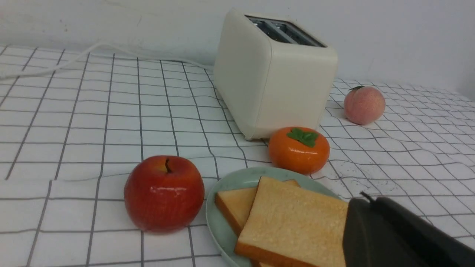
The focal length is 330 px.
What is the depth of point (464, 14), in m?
0.914
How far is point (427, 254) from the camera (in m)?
0.084
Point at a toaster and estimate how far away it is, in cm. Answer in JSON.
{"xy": [276, 63], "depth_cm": 44.5}
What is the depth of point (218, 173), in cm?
45.3
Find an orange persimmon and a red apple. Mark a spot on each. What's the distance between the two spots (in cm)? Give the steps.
Orange persimmon: at (299, 145), depth ≈ 46.0 cm
Red apple: at (164, 189), depth ≈ 31.1 cm
Offset in the image plane ≈ 15.6 cm
Depth offset = 46.0 - 31.1 = 14.9 cm
Straight-line distance = sqrt(offset in the image plane^2 + depth offset^2) = sqrt(15.6^2 + 14.9^2) = 21.6 cm
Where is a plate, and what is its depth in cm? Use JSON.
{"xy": [243, 178], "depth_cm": 43.8}
